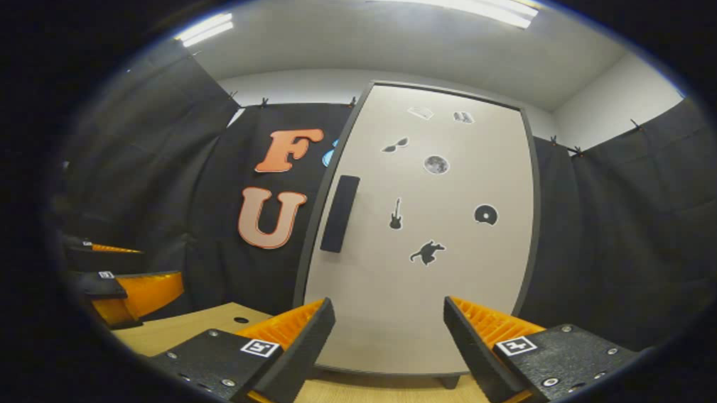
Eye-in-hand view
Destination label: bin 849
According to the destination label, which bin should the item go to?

Bin 849

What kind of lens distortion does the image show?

Wide-angle fisheye distortion with dark corners

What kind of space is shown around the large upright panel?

It is an indoor space with black fabric hung along the walls below a pale ceiling.

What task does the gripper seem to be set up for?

Possibly opening the door-like panel

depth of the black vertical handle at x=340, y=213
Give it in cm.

37.9 cm

